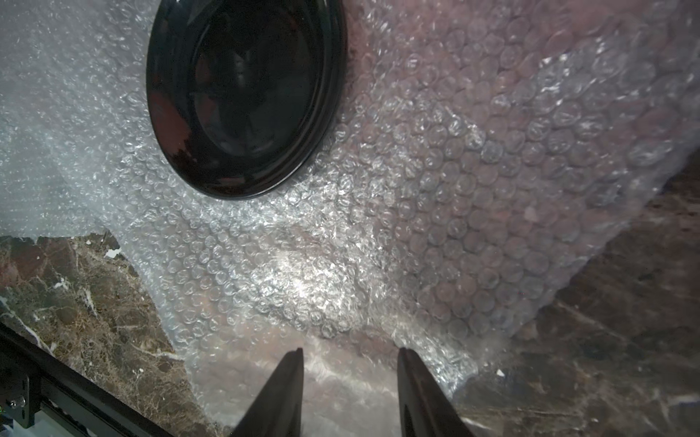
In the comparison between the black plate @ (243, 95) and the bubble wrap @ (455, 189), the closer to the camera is the bubble wrap.
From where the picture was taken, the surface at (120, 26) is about 199 mm away.
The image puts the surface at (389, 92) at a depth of 136 mm.
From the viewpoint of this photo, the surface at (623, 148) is 107 mm away.
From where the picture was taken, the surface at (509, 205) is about 122 mm away.
